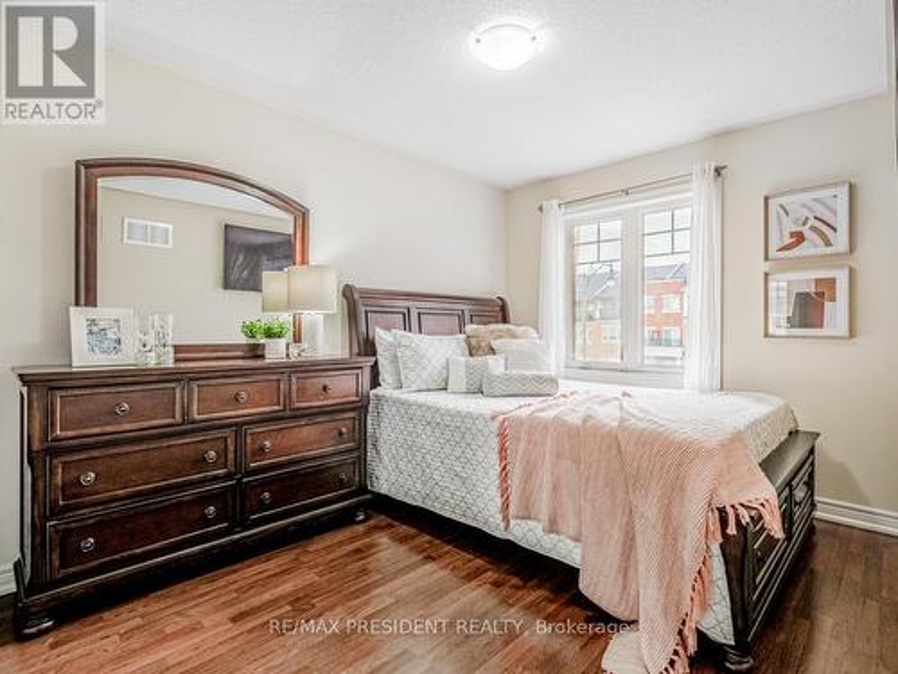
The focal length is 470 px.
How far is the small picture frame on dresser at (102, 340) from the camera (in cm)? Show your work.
Edges: (69, 337), (135, 337)
Actual size ≈ 30.7 cm
Apparent size = 135 - 69 = 66 px
Depth = focal length · actual size / apparent size = 470 · 30.7 / 66 = 218.6 cm
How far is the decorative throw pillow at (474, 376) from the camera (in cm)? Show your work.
Edges: (447, 371), (503, 371)
Actual size ≈ 37.3 cm
Apparent size = 503 - 447 = 56 px
Depth = focal length · actual size / apparent size = 470 · 37.3 / 56 = 313.1 cm
